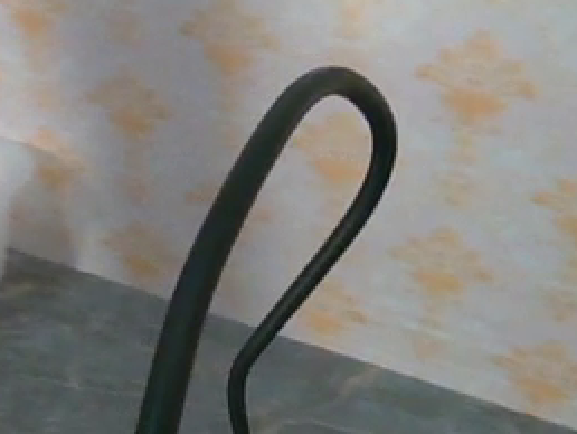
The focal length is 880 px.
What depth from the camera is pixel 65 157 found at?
62.2cm

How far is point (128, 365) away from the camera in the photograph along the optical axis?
60.3 centimetres

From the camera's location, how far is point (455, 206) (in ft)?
1.73

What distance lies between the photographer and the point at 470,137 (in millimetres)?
498

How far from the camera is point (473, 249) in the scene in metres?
0.54

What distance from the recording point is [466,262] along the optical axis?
0.55 meters

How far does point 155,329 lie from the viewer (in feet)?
2.07

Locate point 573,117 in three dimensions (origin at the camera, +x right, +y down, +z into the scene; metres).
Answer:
(0.141, -0.050, 0.471)

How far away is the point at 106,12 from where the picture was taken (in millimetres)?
538

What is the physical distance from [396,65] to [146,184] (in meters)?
0.20

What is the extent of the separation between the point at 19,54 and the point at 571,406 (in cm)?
42.5

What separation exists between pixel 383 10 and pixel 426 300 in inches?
7.56

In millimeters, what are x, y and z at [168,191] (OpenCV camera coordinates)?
(-84, -18, 603)

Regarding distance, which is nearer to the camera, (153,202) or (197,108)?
(197,108)

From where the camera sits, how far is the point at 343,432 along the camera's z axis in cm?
56.8

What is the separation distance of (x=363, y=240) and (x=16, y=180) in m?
0.24

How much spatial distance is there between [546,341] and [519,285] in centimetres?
4.2

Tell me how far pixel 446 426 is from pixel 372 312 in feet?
0.28

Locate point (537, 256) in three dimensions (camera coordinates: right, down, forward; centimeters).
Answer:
(13.8, 2.3, 52.4)
